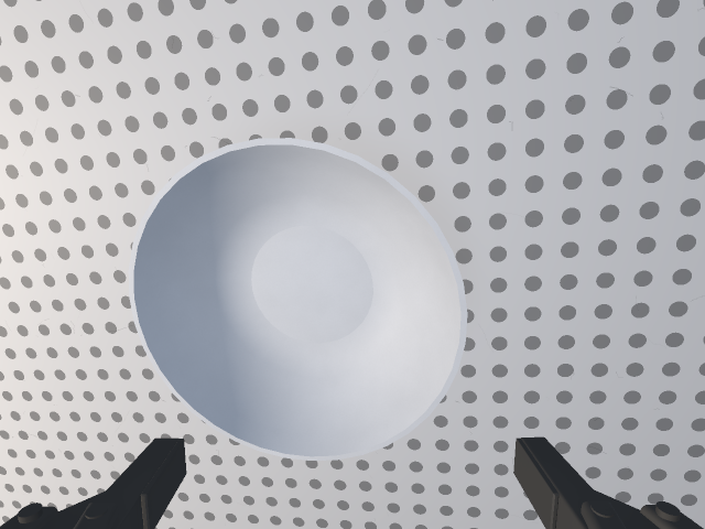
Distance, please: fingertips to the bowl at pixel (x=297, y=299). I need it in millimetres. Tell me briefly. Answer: 146 millimeters.
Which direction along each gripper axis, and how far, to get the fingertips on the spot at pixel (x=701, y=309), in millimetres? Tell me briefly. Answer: Travel 192 millimeters right, 17 millimeters up and 106 millimeters forward.
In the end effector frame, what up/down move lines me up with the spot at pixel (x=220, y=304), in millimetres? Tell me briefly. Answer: Looks like 10 millimeters up.
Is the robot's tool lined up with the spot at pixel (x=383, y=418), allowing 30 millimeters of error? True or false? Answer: False.
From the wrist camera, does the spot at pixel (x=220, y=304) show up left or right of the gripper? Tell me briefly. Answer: Left, as far as I can tell.
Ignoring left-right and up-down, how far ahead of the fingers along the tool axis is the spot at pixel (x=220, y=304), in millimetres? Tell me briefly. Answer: The spot at pixel (x=220, y=304) is 142 millimeters ahead.
